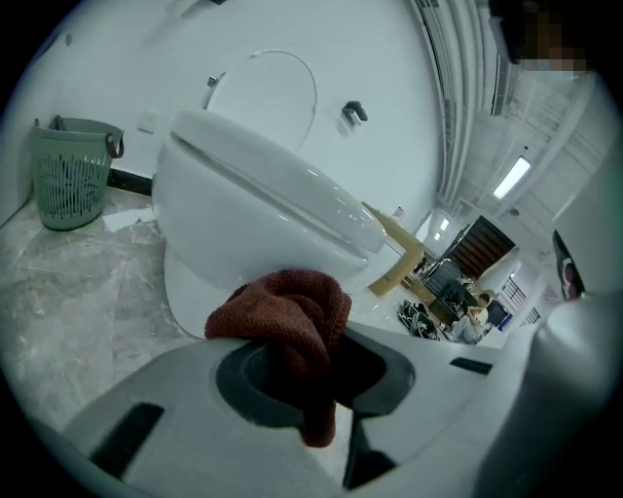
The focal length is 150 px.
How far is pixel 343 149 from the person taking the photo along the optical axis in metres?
1.028

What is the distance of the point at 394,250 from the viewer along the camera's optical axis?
0.817 meters

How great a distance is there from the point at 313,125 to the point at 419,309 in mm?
1876

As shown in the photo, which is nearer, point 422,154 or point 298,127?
point 298,127

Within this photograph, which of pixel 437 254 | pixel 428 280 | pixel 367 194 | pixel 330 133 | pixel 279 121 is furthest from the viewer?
pixel 437 254

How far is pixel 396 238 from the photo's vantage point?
1.313 m

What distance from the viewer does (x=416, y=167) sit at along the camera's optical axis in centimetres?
182.7

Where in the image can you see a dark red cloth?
(292, 311)

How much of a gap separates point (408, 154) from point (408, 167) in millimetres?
247

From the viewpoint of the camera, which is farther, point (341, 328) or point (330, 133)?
point (330, 133)

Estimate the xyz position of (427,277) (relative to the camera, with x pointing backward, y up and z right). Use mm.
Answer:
(-3153, -788, 2989)

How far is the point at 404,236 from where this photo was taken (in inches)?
49.84

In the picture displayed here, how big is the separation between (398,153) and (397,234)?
3.327ft

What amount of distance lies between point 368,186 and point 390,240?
0.954 meters

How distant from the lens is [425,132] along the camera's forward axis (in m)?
1.413

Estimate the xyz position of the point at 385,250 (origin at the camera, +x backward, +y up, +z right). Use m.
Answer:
(-0.825, -0.020, 0.446)

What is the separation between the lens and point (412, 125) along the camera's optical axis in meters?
1.209

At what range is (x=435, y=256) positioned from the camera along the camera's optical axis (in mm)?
4231
